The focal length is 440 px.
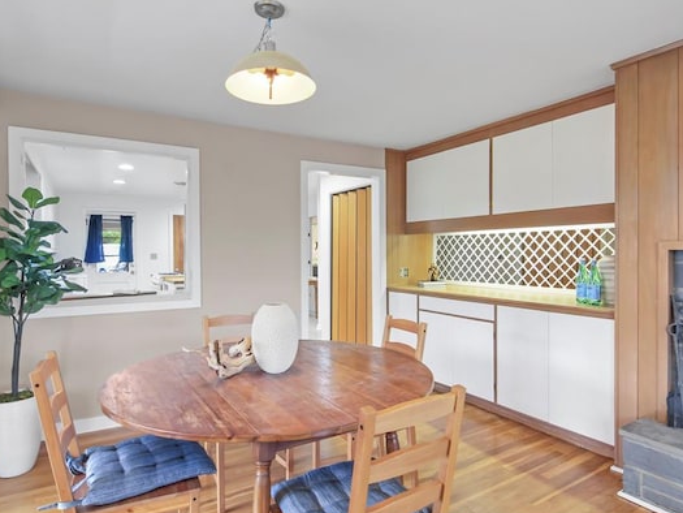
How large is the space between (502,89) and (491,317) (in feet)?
5.22

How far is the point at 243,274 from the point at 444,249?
2.10 meters

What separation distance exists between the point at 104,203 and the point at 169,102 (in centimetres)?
394

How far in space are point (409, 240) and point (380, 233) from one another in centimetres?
36

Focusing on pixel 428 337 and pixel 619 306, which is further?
pixel 428 337

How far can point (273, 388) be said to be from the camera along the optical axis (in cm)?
163

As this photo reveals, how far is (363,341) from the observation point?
184 inches

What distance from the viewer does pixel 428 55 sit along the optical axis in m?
2.30

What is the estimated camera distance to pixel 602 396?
8.59 feet

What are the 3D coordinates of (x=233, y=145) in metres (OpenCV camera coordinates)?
(-0.87, -0.90, 3.58)

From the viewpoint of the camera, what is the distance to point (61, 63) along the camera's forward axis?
240 centimetres

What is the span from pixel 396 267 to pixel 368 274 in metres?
0.34

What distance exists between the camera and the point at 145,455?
1648 mm

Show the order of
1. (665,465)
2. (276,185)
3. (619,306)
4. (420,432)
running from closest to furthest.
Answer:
(665,465)
(619,306)
(420,432)
(276,185)

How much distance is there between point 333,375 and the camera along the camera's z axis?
5.91 ft

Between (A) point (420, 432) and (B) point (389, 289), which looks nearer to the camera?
(A) point (420, 432)

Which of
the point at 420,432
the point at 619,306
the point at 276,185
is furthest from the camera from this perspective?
the point at 276,185

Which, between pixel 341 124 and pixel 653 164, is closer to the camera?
pixel 653 164

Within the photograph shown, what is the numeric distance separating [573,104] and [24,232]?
354cm

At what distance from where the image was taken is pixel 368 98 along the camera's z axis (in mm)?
2927

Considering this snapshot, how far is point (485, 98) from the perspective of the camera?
294 centimetres

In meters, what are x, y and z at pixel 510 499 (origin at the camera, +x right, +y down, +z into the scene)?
(0.85, 1.22, 2.20)

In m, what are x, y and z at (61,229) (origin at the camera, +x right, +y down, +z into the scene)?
(-1.67, -0.16, 2.64)
